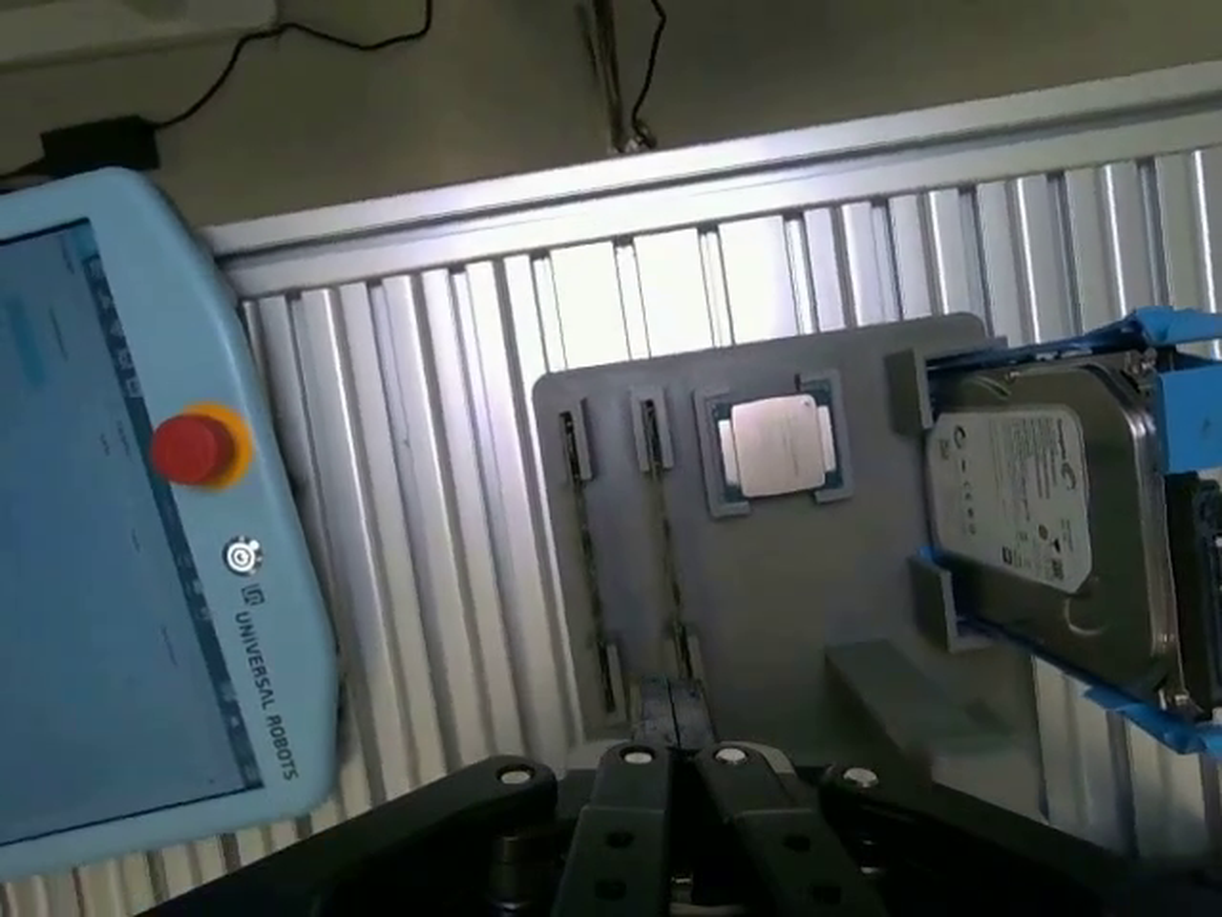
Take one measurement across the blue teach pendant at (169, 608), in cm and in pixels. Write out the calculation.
True size ≈ 28.8 cm
Endpoints: (169, 205), (169, 845)
Size in the image = 845 − 205 = 640 px
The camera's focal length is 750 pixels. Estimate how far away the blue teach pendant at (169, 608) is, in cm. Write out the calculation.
Depth = focal length × true size / size in the image = 750 × 28.8 / 640 = 33.8 cm
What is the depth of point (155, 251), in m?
0.315
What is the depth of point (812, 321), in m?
0.349
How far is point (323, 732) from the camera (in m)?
0.337
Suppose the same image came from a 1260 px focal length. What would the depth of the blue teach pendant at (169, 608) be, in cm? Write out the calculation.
Depth = focal length × true size / size in the image = 1260 × 28.8 / 640 = 56.7 cm
